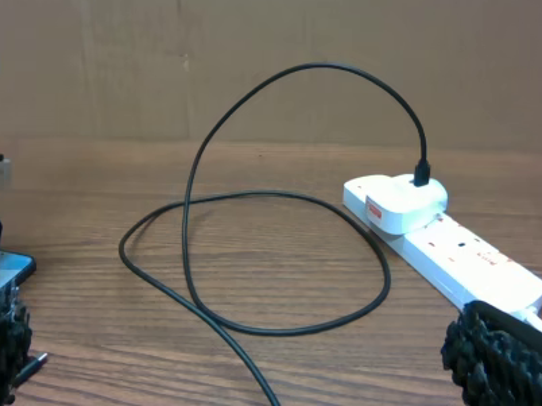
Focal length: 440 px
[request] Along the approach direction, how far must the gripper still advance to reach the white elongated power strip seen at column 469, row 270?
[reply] ~19.8 cm
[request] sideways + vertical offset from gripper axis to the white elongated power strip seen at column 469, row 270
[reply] Right: 16.9 cm, then down: 14.3 cm
